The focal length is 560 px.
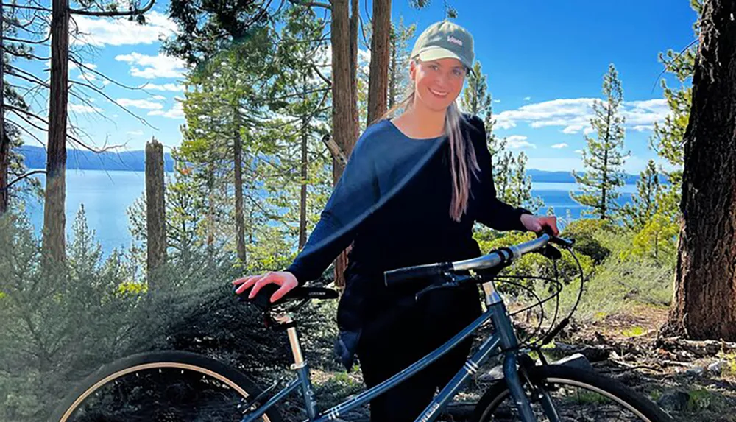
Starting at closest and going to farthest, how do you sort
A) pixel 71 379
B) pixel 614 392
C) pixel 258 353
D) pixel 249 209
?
pixel 614 392 < pixel 71 379 < pixel 258 353 < pixel 249 209

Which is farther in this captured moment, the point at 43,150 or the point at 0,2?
the point at 43,150

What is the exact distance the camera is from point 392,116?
148cm

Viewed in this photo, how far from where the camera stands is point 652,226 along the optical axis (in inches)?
247

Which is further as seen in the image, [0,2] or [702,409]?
[0,2]

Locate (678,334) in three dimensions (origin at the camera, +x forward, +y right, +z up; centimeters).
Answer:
(353, 197, -78)

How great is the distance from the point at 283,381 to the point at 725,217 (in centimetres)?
273

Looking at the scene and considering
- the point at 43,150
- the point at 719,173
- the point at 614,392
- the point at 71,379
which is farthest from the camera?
the point at 43,150

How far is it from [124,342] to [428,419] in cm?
160

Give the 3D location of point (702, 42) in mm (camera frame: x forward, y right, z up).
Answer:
(3379, 2026, 1021)

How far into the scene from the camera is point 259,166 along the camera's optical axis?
41.1ft

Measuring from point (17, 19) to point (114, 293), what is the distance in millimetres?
4114

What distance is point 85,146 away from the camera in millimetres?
5492

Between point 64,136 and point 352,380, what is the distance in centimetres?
371

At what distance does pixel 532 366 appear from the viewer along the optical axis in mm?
1242

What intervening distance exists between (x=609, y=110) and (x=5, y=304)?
17566 millimetres

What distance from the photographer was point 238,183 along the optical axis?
40.5 ft

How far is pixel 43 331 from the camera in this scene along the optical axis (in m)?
2.31

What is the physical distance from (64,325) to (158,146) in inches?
104

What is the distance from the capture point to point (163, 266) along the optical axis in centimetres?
273

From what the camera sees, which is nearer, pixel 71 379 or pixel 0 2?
pixel 71 379

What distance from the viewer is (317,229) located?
1.39 meters

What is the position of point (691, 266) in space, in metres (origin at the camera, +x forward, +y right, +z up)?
(3.45, 2.00, -0.34)
